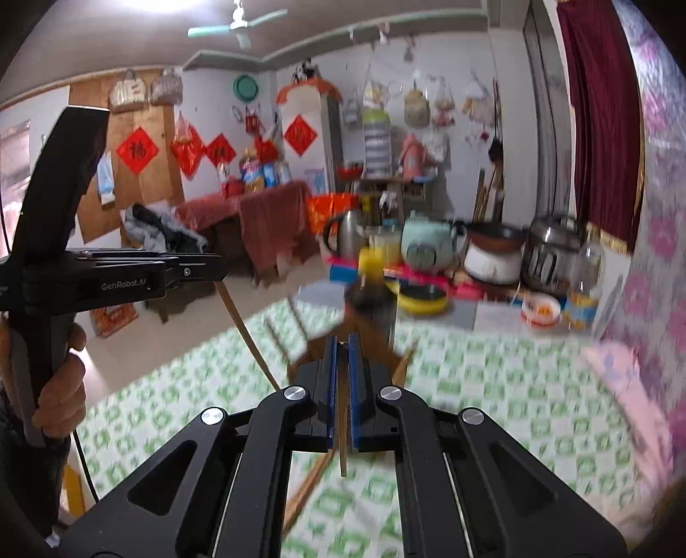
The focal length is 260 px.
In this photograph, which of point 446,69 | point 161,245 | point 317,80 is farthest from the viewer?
point 317,80

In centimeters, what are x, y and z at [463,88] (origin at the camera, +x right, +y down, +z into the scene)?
(105.3, -163.5, 170.4)

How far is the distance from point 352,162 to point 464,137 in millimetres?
1048

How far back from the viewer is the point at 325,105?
7.047ft

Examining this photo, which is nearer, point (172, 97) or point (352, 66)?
point (172, 97)

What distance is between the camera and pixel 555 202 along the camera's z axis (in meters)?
1.309

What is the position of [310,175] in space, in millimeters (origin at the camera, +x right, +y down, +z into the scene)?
(-331, -989, 2490)

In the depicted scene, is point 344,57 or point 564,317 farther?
point 344,57

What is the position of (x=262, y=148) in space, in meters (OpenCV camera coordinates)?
(-0.906, -1.416, 2.624)

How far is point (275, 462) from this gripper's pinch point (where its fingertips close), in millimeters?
79

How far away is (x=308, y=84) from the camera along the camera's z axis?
2047 mm

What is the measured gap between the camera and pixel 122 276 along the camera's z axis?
0.290 feet

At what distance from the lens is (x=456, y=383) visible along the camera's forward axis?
0.440 meters

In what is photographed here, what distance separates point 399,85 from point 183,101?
2.105 metres

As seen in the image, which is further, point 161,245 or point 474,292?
point 161,245

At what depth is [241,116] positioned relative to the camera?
2.458 metres

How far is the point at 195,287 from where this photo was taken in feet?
7.082

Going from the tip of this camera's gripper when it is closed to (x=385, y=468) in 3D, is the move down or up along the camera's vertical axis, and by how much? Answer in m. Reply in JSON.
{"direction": "down", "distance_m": 0.233}

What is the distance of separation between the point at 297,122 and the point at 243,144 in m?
0.756

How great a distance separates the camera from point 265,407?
0.074 meters

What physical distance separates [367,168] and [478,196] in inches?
40.66

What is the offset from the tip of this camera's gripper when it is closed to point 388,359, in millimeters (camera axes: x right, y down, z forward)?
(56, 69, 190)

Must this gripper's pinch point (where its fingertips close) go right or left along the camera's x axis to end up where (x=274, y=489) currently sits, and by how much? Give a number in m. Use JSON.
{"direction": "left", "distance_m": 0.017}

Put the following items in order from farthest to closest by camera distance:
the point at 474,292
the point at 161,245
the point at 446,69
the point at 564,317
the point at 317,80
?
the point at 317,80, the point at 446,69, the point at 161,245, the point at 474,292, the point at 564,317

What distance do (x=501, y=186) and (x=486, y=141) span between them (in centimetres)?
41.9

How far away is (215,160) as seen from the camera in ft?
7.674

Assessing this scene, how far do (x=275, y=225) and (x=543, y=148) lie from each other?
227.7 cm
